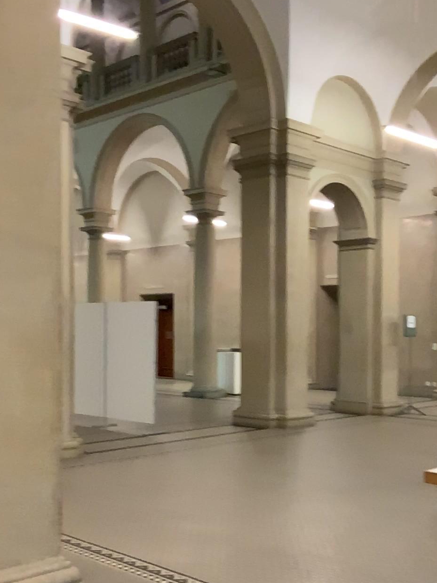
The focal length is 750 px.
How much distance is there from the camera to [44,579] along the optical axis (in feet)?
12.8

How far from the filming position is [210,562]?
4.59m

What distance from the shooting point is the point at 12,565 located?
12.8ft

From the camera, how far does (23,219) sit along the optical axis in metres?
4.00

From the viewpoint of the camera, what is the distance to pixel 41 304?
4021mm

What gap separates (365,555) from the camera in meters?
4.72

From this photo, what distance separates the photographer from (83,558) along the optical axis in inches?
181

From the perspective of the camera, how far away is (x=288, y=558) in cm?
468

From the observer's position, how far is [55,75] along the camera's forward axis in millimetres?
4178
